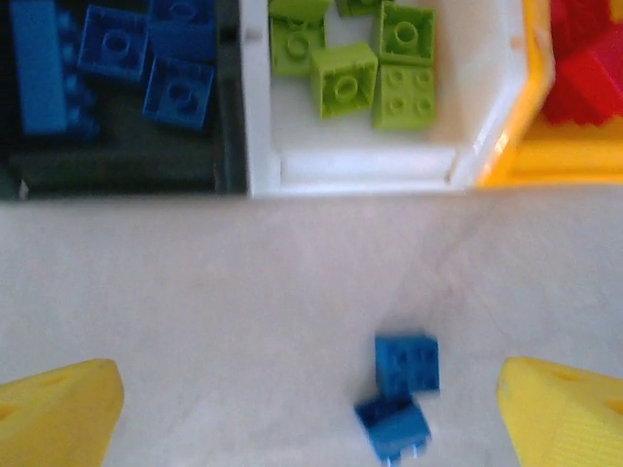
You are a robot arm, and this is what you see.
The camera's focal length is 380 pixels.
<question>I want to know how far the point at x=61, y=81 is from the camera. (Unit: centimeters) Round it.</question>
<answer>Around 18 cm.</answer>
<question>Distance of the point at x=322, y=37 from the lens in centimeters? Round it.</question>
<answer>Roughly 22 cm from the viewpoint.</answer>
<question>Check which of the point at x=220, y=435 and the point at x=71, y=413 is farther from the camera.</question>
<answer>It would be the point at x=220, y=435.</answer>
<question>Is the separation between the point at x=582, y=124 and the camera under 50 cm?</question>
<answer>yes</answer>
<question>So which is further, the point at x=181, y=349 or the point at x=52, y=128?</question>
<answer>The point at x=181, y=349 lies farther out.</answer>
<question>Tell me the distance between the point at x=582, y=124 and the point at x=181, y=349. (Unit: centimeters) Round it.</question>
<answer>Straight line: 26 cm.</answer>
